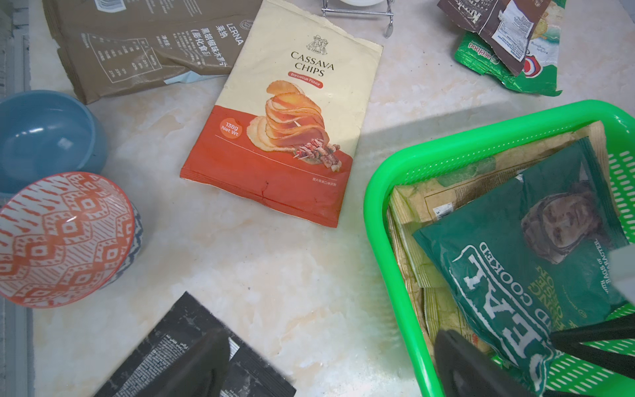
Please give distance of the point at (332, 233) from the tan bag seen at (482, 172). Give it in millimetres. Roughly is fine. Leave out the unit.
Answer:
183
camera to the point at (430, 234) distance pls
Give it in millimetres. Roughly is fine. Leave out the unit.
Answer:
219
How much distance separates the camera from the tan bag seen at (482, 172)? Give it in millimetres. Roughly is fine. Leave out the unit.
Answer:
250
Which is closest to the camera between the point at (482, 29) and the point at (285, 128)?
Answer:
point at (285, 128)
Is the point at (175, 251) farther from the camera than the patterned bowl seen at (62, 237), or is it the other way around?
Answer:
point at (175, 251)
